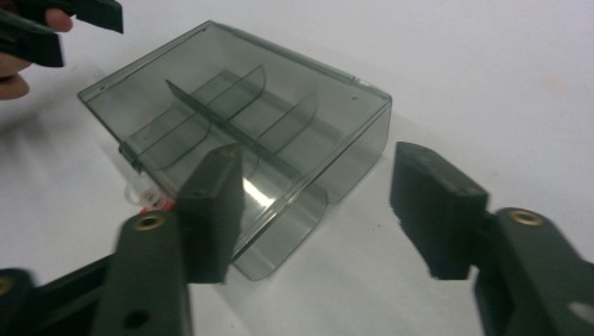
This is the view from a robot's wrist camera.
Looking from the camera, how much further away is the spot at pixel [121, 115] than the spot at pixel [300, 223]? About 5.8 cm.
What depth does the camera see the spot at pixel [349, 46] at? About 29.0 cm.
How far away from the viewer does the spot at pixel [24, 63] sit? About 23.6 cm.
How much is the distance from the spot at pixel [349, 46] to the spot at pixel [215, 165]? About 24.3 cm.
Estimate the distance from the camera to the spot at pixel [554, 118]. About 20.4 cm.
The spot at pixel [215, 165] — depth? About 9.0 cm.
